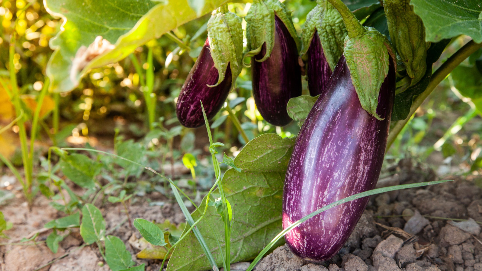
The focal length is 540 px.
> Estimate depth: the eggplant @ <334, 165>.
~40.0 centimetres
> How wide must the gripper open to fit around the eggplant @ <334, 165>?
~6.6 centimetres
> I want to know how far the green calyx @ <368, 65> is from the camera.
~39.8 centimetres
